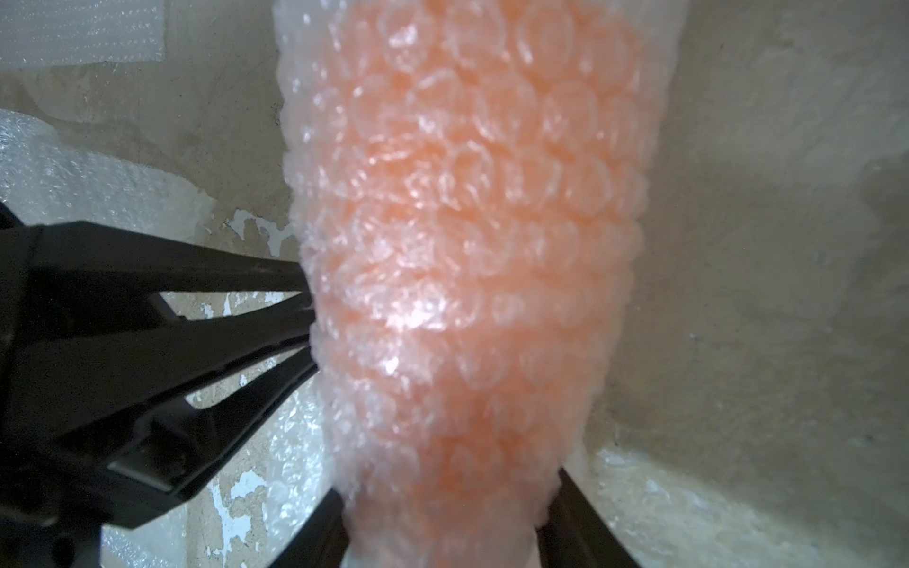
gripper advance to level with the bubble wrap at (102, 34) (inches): 9.4
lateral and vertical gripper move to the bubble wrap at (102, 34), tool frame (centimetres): 27.7 left; 13.9 up
